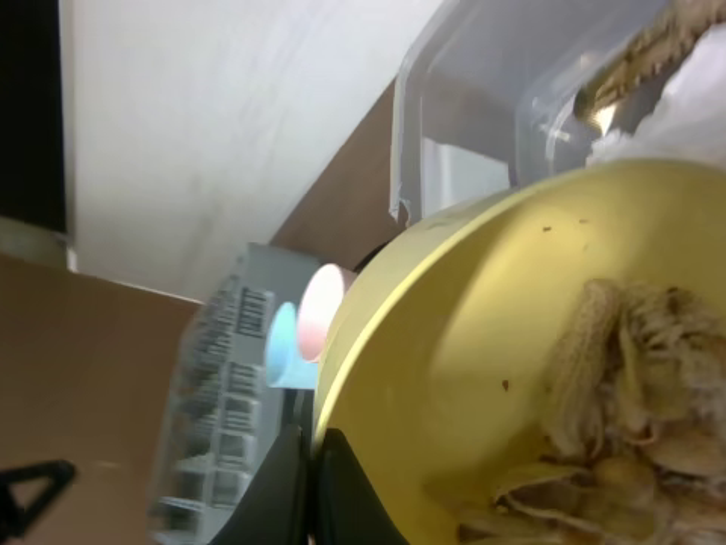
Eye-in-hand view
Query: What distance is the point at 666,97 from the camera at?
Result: I'd estimate 223 mm.
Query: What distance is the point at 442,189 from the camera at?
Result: I'd estimate 280 mm.
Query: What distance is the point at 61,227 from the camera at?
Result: I'd estimate 994 mm.
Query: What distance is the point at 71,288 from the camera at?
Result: I'd estimate 1058 mm.
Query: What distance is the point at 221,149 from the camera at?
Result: I'd estimate 723 mm.
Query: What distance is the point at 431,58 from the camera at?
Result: I'd estimate 298 mm.
